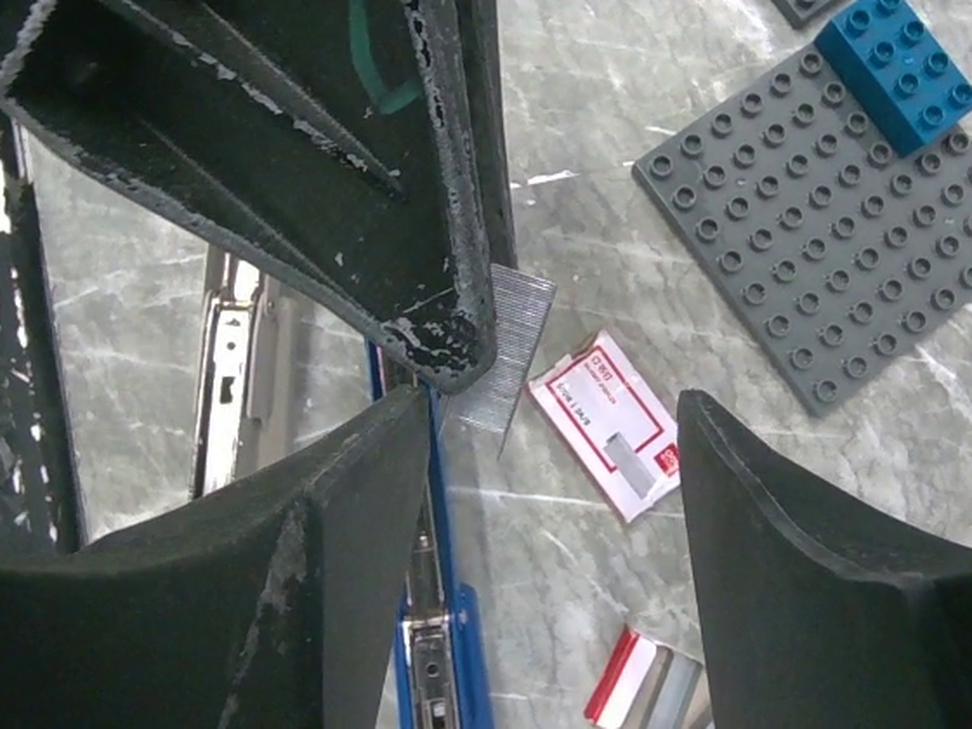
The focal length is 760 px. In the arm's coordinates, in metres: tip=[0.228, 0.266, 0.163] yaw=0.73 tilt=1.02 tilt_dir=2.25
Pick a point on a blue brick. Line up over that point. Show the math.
Blue brick: pixel (884, 52)
Spot straight below the gripper: (537, 412)
Offset right in the image: about 0.139 m
Offset up in the image: about 0.144 m
Image right, in the arm's axes = (cos(yaw), sin(yaw)) = (cos(0.73), sin(0.73)) = (0.745, 0.667)
Image up, in the arm's axes = (-sin(yaw), cos(yaw)) = (-0.667, 0.745)
Move = offset right * image right + offset up * image up = 0.139 * (0.745, 0.667) + 0.144 * (-0.667, 0.745) = (0.008, 0.200) m
New position = tip + move = (0.228, 0.266) + (0.008, 0.200) = (0.236, 0.466) m
Length of the move = sqrt(0.008^2 + 0.200^2) = 0.200 m
Lined up before moving (within 0.02 m)? 0.200 >= 0.02, so no
